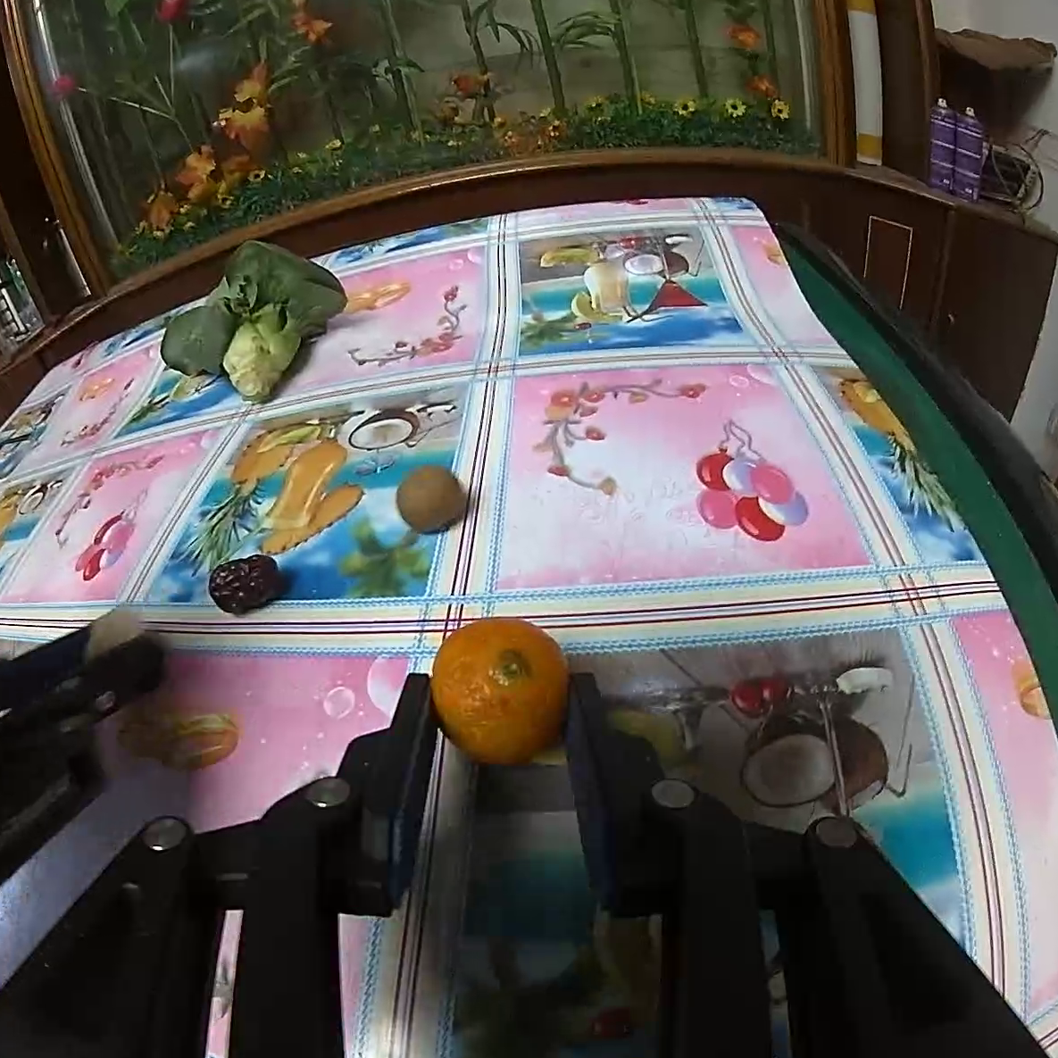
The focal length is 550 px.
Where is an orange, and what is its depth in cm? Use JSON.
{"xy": [501, 690], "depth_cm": 10.2}
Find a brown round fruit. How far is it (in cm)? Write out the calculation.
Location: (429, 498)
Edge pixels: (407, 476), (457, 525)
Apparent size = √((457 - 407)² + (525 - 476)²) = 70 px
Physical size ≈ 2.3 cm
Depth = focal length × physical size / apparent size = 550 × 2.3 / 70 = 18.1 cm
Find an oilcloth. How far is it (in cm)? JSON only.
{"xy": [681, 483], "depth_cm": 18.2}
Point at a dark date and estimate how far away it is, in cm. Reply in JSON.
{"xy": [244, 583], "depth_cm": 16.8}
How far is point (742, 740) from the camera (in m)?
0.12
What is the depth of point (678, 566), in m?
0.16
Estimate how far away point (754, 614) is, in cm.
14.1
